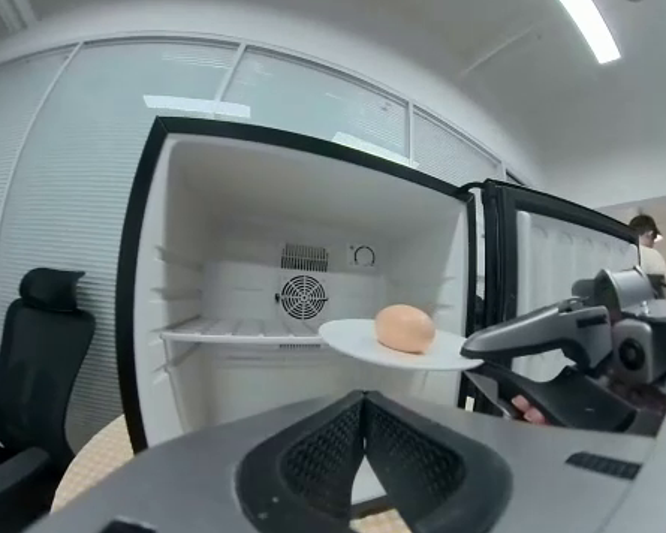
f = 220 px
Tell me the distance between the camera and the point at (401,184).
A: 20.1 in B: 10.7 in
B: 10.7 in
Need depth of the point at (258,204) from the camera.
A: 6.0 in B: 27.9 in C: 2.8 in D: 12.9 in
D: 12.9 in
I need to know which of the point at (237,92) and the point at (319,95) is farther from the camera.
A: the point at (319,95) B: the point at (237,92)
A: the point at (319,95)
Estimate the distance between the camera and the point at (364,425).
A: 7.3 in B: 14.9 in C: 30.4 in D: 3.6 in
D: 3.6 in
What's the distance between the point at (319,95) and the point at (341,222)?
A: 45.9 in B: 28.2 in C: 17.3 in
A: 45.9 in
